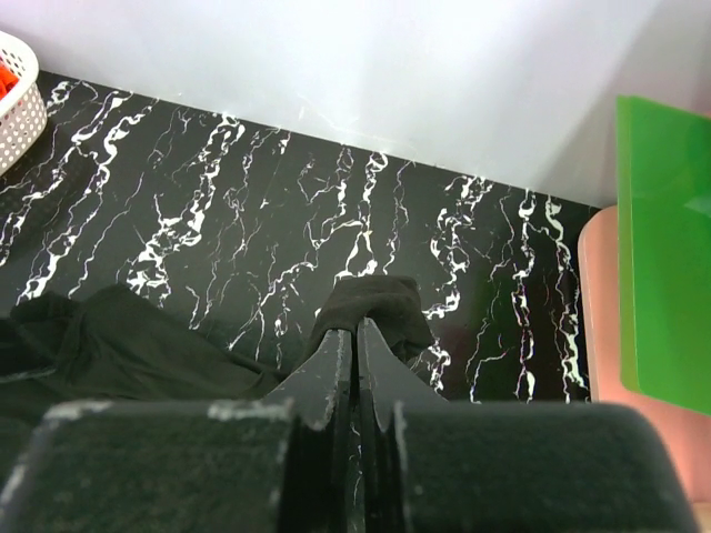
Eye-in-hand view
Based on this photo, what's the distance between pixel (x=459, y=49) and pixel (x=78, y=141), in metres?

approximately 0.490 m

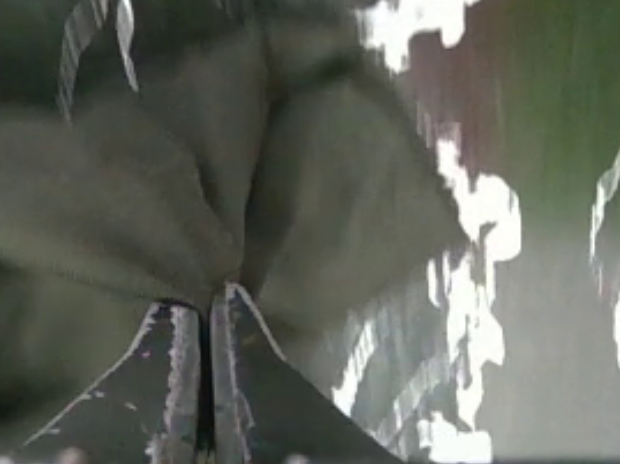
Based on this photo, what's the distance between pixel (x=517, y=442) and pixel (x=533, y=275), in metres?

approximately 0.047 m

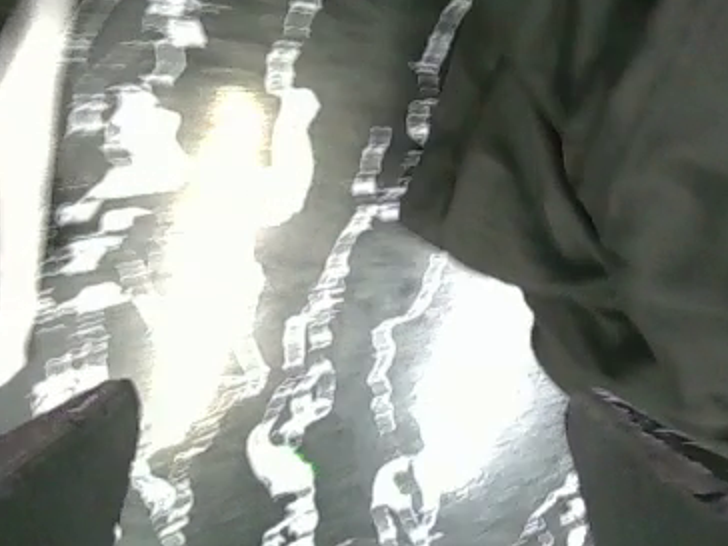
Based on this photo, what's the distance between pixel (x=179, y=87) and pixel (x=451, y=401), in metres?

approximately 0.160 m

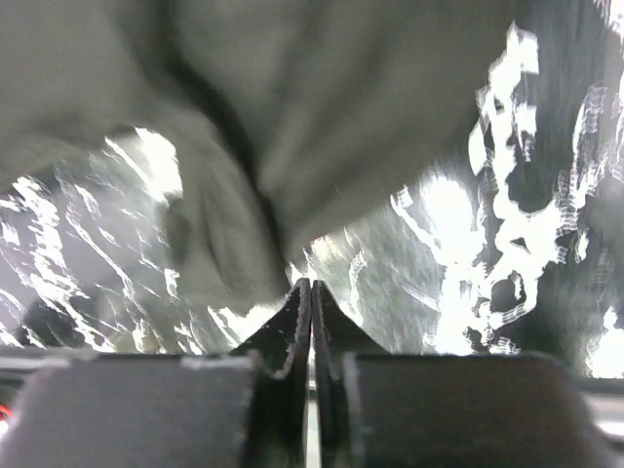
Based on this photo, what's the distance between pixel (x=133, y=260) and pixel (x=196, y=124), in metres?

approximately 0.138 m

